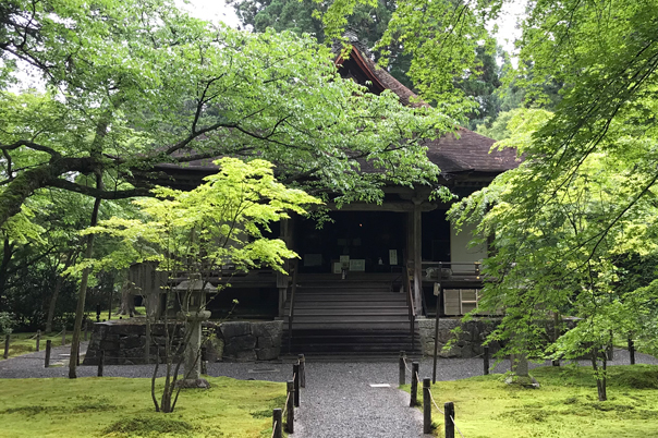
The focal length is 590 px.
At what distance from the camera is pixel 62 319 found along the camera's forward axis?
25422mm

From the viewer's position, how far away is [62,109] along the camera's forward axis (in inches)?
442

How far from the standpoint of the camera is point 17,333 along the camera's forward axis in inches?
966

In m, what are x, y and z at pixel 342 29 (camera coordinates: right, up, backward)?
(0.17, 2.19, -6.77)

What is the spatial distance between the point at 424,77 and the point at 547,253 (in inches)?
111

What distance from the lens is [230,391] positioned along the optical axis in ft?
37.2

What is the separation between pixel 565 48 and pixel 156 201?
638cm

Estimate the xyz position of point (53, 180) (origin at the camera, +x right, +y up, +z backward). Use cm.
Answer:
(-479, 69, -1101)

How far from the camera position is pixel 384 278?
19.8 metres

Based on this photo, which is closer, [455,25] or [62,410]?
[455,25]

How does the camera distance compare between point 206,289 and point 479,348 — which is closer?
point 206,289

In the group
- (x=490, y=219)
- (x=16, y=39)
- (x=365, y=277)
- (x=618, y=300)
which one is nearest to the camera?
(x=618, y=300)

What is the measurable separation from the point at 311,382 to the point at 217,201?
5.05m

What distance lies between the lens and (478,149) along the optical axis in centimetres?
1976

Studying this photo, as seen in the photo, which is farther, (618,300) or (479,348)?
(479,348)

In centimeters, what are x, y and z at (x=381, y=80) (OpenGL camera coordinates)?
(199, 513, -2146)

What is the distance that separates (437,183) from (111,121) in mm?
8131

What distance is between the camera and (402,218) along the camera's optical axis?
2243 centimetres

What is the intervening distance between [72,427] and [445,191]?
29.0 ft

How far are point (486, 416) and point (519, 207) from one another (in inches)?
200

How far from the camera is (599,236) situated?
4714mm

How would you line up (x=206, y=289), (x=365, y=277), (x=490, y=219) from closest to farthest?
(x=490, y=219) < (x=206, y=289) < (x=365, y=277)

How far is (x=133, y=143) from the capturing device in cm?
1271
